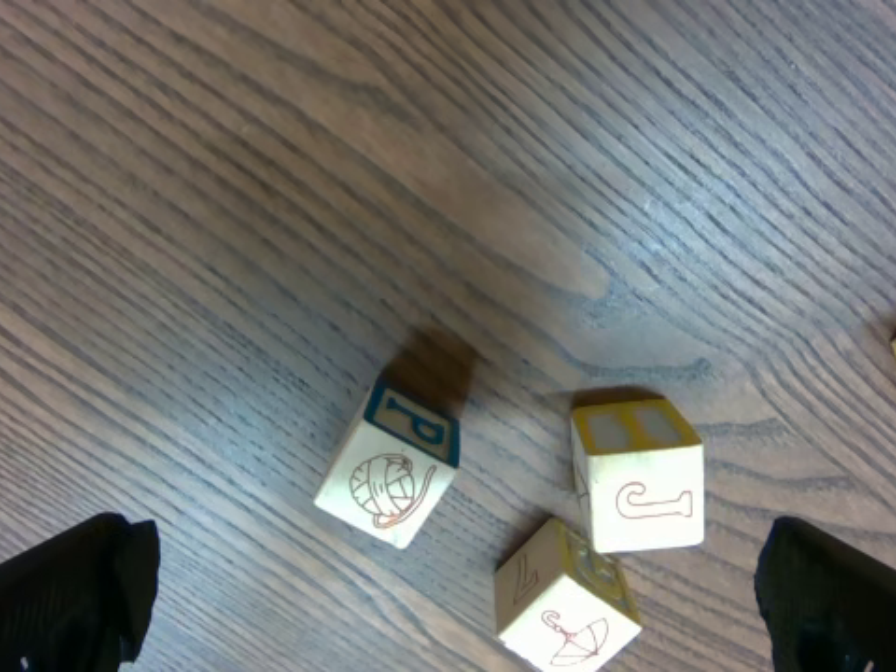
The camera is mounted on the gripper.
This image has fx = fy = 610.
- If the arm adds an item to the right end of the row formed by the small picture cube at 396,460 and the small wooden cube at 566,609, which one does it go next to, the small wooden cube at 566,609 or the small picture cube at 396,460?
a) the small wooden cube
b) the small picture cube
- a
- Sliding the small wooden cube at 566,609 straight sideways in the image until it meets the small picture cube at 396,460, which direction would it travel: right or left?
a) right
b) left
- b
